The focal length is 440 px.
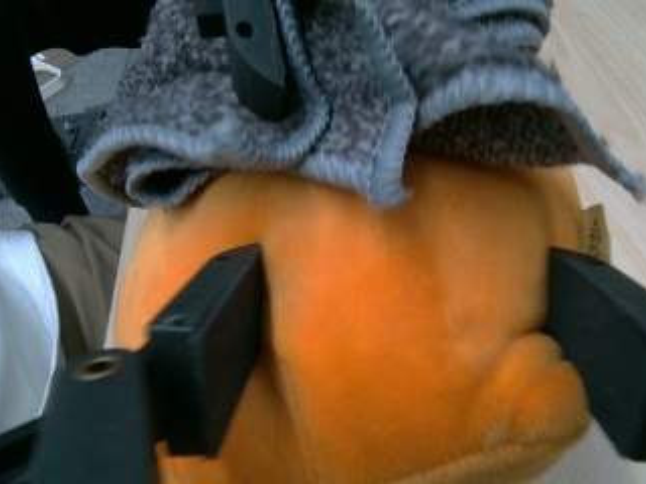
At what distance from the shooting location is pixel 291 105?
90 millimetres

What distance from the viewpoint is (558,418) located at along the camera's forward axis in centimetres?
7.1

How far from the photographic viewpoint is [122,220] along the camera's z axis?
0.344 m

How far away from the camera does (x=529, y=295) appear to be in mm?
82

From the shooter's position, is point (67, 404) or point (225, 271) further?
point (225, 271)

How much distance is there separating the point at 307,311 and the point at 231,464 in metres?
0.030

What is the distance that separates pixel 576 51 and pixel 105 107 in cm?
145.8

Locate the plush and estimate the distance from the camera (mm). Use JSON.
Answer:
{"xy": [406, 341], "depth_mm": 87}

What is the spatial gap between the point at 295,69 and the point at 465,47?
0.111 ft

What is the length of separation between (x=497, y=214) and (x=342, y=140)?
0.034 meters

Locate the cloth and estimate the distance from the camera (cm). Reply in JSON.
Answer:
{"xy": [356, 91], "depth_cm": 8.8}

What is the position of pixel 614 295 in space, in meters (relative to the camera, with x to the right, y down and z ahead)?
(0.048, 0.009, 0.068)

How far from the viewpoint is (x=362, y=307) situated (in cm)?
8.9

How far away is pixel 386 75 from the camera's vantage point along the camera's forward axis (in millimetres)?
86

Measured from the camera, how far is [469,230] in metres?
0.094

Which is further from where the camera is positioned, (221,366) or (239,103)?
(239,103)

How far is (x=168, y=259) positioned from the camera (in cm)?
9.5

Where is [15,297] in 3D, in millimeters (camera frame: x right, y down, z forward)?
(-187, 34, 283)

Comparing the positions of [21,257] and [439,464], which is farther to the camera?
[21,257]
